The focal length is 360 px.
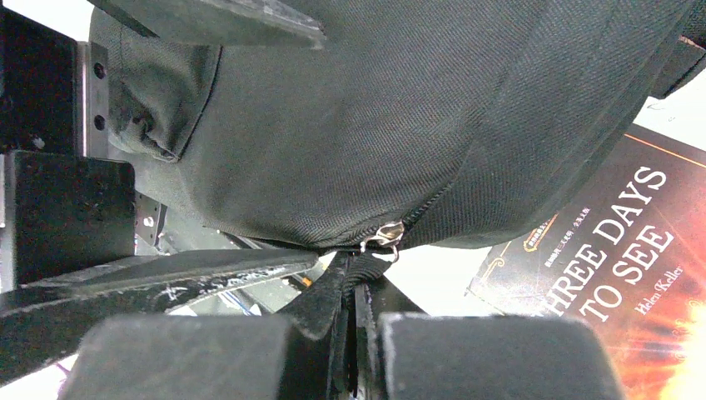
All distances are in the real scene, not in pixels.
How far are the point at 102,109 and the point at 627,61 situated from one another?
18.8 cm

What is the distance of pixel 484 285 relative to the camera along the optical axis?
25.0 centimetres

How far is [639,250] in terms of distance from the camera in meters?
0.200

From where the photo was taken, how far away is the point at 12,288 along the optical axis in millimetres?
103

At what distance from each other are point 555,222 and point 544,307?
0.183 feet

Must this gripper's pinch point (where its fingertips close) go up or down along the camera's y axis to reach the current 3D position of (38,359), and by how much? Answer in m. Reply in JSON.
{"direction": "down", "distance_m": 0.020}

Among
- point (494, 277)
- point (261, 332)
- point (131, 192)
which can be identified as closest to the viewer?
point (261, 332)

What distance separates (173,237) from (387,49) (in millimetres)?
416

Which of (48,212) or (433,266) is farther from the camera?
(433,266)

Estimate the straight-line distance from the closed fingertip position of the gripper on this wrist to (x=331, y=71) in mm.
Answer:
83

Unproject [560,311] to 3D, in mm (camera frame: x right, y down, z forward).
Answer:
(128, 67, 224)

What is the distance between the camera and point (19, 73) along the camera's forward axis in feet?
0.381

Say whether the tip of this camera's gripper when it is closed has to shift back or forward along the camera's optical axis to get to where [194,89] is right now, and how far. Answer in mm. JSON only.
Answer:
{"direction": "forward", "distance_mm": 56}

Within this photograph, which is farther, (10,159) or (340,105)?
(340,105)

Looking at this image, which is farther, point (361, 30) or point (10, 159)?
point (361, 30)

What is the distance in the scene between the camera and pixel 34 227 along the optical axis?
4.26 inches

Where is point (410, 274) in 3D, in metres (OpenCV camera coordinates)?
(0.043, 0.056, 0.288)

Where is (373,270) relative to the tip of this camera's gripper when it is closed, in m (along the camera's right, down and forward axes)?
(0.006, 0.001, -0.042)

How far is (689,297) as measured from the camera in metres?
0.189

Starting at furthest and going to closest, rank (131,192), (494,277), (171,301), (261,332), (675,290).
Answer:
(494,277) > (675,290) > (131,192) > (171,301) > (261,332)

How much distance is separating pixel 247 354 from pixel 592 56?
5.02 inches

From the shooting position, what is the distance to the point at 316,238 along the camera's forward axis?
0.144 m

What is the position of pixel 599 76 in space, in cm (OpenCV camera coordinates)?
(7.6, -4.0, 11.1)

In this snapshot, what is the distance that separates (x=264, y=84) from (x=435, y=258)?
0.175 metres

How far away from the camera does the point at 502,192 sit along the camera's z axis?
0.411ft

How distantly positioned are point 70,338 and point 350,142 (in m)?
0.114

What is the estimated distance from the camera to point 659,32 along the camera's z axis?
10.9 cm
